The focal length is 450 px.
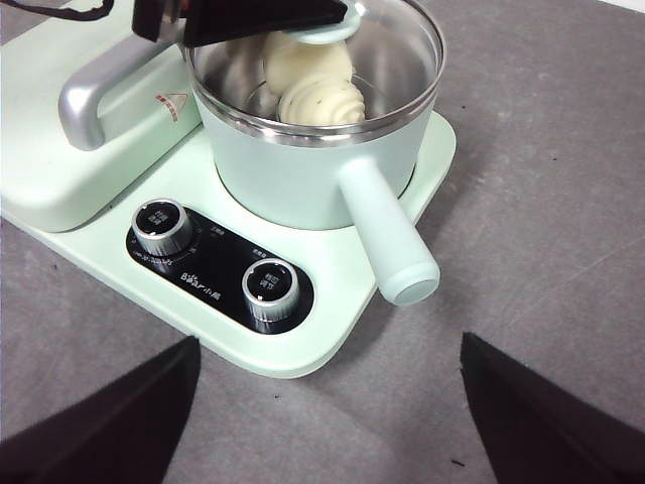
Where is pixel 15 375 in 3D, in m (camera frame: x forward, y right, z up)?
(0.304, -0.210, -0.090)

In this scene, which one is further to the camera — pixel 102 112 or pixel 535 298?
pixel 535 298

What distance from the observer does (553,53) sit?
20.84 inches

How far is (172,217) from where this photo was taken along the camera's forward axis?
11.36 inches

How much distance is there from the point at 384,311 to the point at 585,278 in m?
0.164

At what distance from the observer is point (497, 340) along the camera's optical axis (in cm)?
33.1

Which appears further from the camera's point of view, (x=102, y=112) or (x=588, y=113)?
(x=588, y=113)

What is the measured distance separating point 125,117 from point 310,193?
0.145 metres

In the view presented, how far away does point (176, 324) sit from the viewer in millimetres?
276

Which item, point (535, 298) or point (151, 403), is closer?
point (151, 403)

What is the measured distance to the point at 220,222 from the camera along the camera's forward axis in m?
0.314

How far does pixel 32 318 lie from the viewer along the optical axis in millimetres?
326

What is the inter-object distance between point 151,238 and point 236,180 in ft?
0.212

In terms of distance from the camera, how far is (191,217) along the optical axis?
31.3cm

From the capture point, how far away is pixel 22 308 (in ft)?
1.082

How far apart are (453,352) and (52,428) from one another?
28.5 centimetres

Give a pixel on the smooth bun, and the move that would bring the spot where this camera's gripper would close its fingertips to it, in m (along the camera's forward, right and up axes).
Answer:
(300, 61), offset (0.188, -0.021, 0.153)

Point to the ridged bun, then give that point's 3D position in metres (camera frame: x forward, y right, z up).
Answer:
[320, 100], at (0.290, -0.006, 0.089)

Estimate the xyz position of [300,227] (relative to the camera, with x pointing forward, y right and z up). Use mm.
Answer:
(311, -20, 9)
